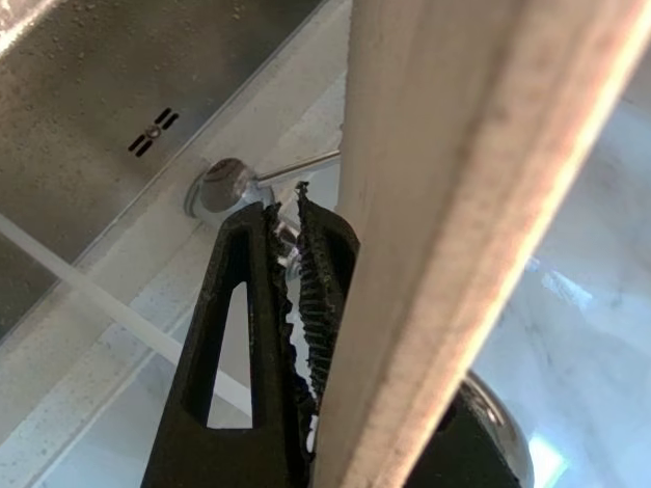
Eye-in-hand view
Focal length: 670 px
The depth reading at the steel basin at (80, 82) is 55.7cm.
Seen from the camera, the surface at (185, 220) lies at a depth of 56.6cm.
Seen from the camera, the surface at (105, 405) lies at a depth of 55.8cm.
